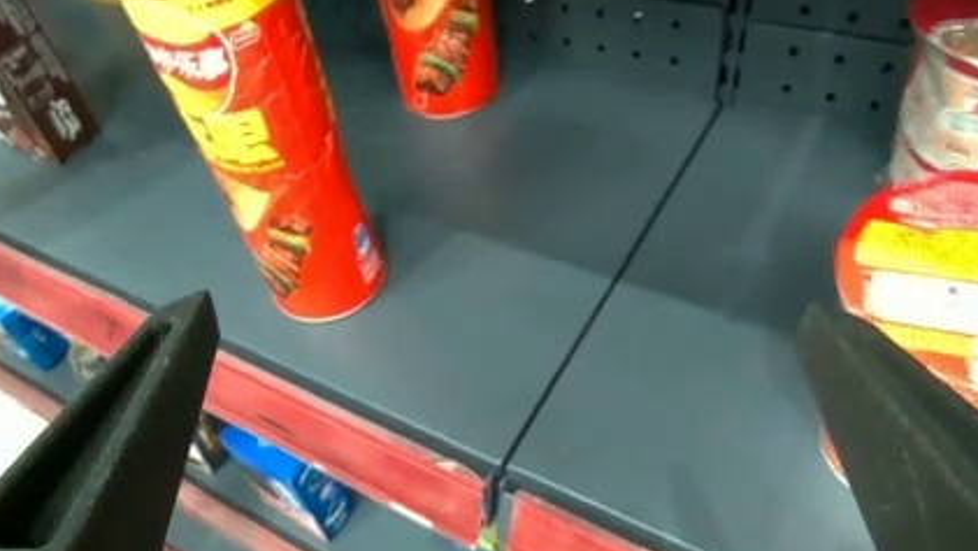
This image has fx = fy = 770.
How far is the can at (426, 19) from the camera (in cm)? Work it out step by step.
Real size ≈ 6.4 cm
Edges: (385, 25), (491, 10)
Size in the image = √((491 - 385)² + (25 - 10)²) = 107 px
Distance = focal length · real size / size in the image = 770 · 6.4 / 107 = 46.1 cm
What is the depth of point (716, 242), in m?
0.406
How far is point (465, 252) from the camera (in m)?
0.429
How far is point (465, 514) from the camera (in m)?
0.360
